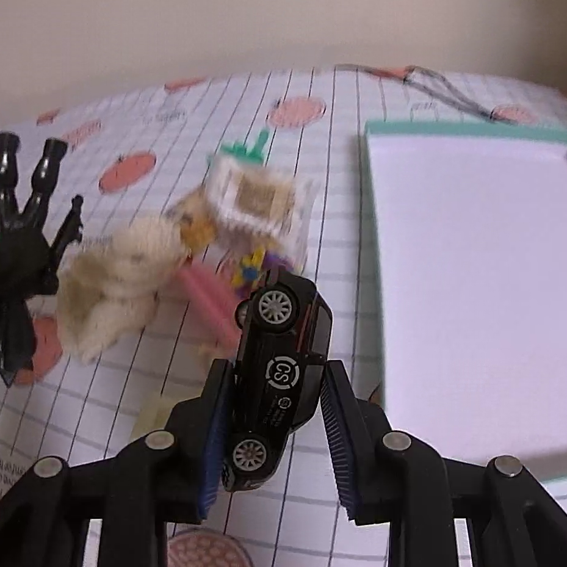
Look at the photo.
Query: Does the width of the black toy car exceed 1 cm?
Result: Yes.
